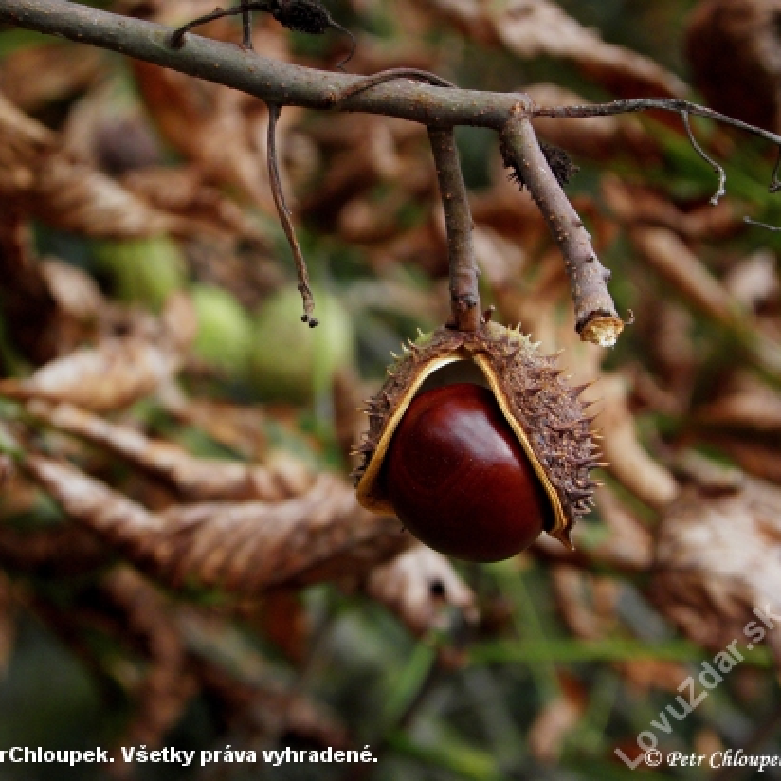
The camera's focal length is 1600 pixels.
Check whether the distance from the camera to the thin twig at (565, 236) exceeds 0.1 m. (yes/no) -> yes
I'd like the distance from the camera to point (321, 558). Measure in m. Tell me briefly. -> 0.459 m from the camera.
Is it the case that point (768, 544) is closer to the camera than point (488, 440)? (yes/no) -> no
Looking at this photo, what's the depth of point (91, 510) (m)? Tell me briefly. -> It's roughly 0.479 m from the lens.
